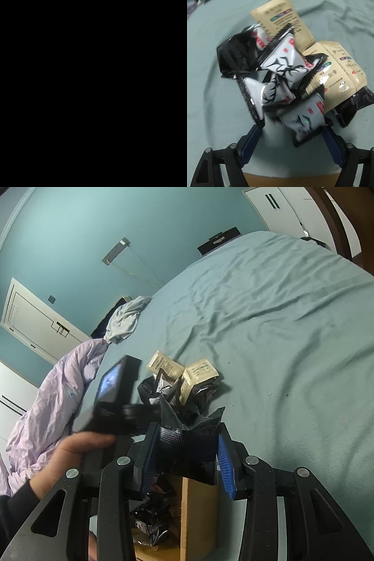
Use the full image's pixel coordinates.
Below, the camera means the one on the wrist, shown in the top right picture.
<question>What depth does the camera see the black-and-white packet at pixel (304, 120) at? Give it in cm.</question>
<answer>8.0</answer>
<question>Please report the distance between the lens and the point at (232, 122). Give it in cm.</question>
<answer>11.1</answer>
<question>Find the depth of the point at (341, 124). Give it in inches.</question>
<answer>3.9</answer>
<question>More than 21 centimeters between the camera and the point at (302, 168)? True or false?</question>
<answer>False.</answer>
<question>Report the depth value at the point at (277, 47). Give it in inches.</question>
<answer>3.1</answer>
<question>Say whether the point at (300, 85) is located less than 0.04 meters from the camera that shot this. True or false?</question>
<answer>False.</answer>
